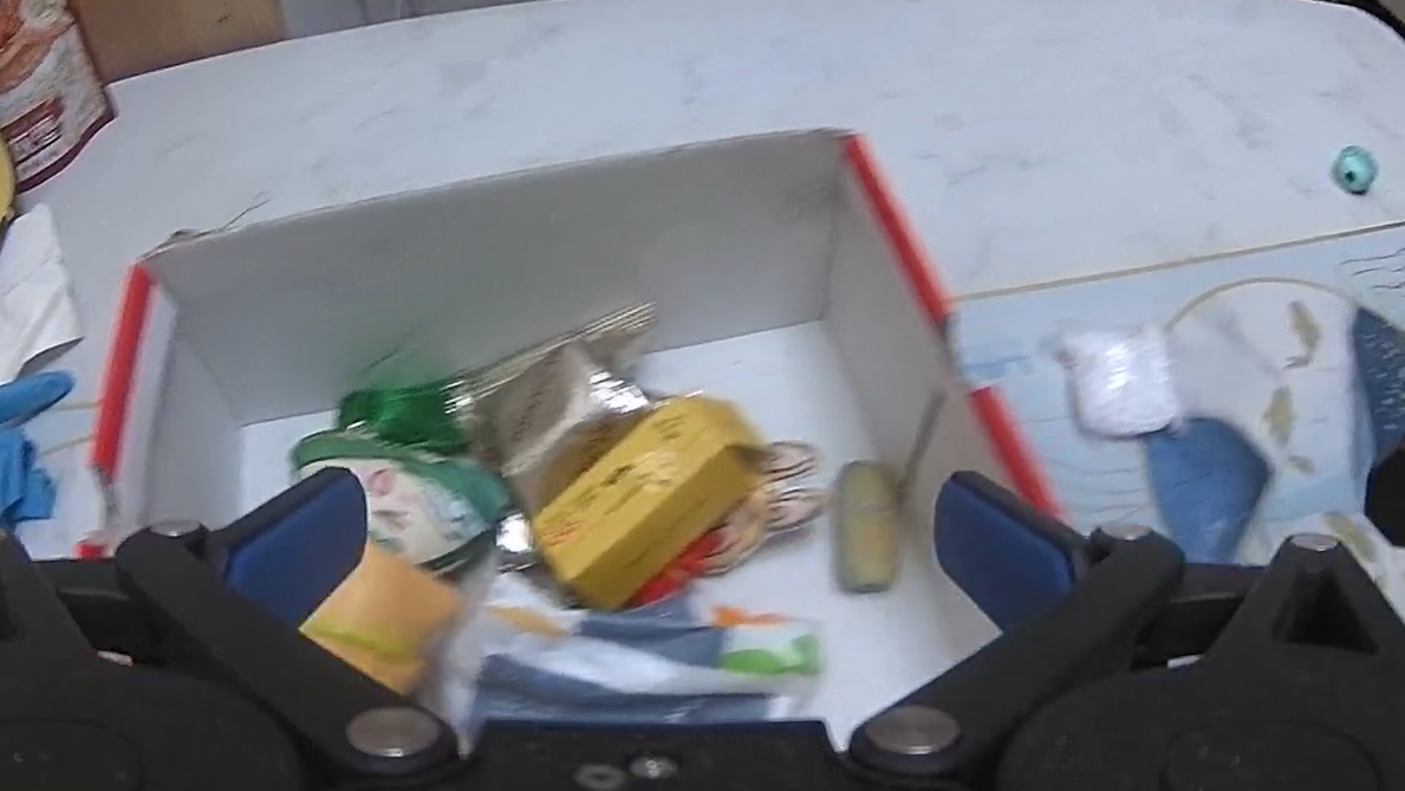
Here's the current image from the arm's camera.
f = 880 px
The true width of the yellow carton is 0.041 m.
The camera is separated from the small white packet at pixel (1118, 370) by 0.345 m.
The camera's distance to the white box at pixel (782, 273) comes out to 0.364 m.
